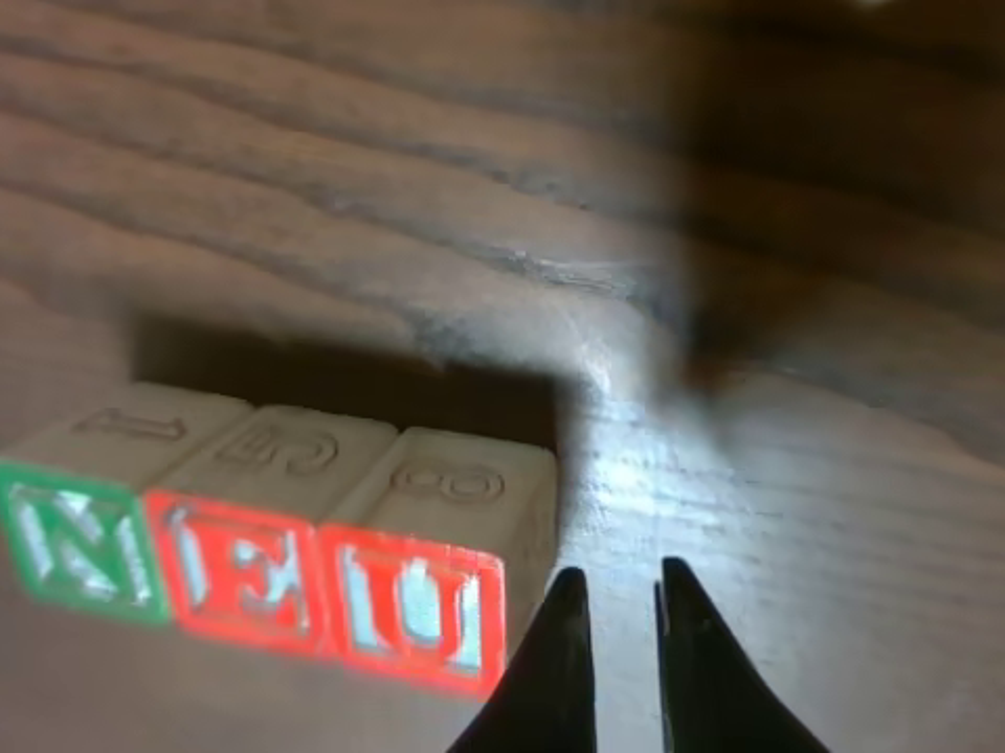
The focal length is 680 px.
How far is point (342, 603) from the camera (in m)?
0.108
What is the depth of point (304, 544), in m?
0.104
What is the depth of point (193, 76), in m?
0.108
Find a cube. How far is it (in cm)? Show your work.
Pixel: (70, 480)
Opposite edges: (53, 601), (139, 383)
Span in pixels = sqrt((139 - 53)**2 + (601 - 383)**2) = 234 px
Actual span ~ 4.1 cm
Distance = focal length * actual span / span in pixels = 680 * 4.1 / 234 = 11.9 cm
